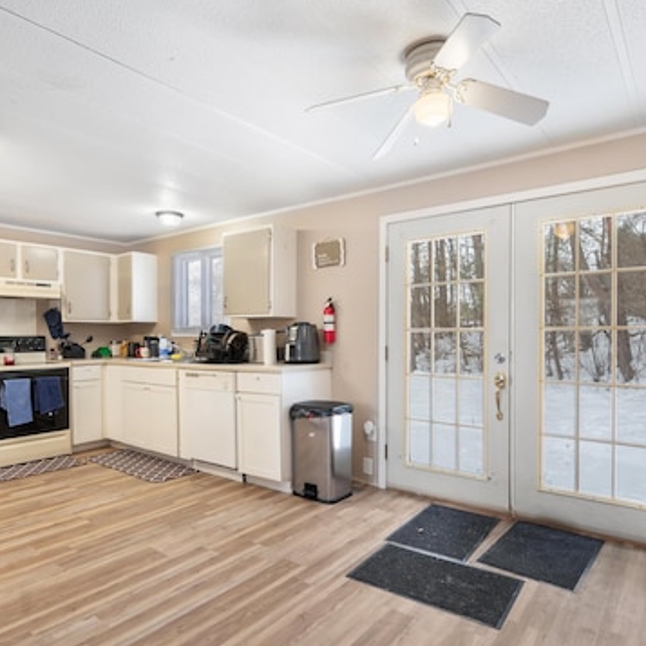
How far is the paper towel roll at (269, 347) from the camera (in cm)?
412.1
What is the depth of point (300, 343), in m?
4.098
